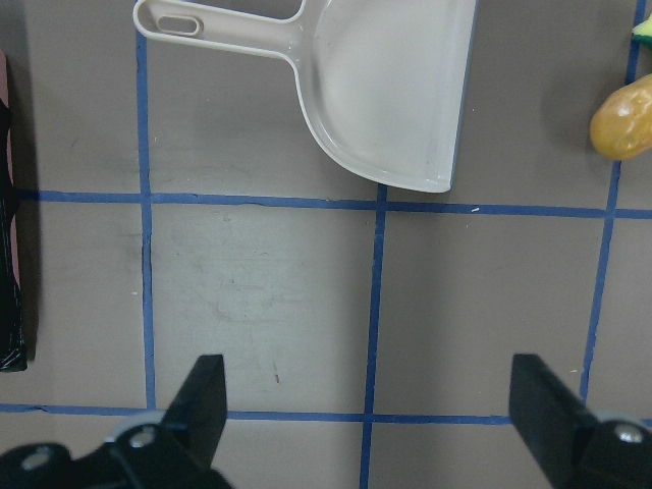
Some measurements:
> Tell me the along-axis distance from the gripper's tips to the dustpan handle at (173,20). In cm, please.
26.2
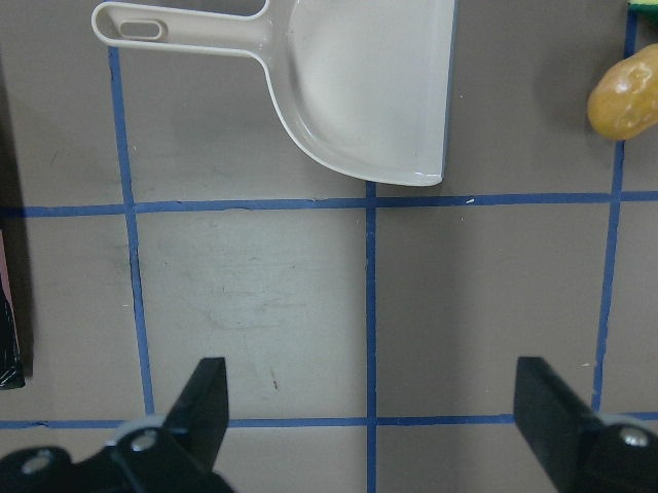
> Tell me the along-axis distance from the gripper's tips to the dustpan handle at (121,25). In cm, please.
24.2
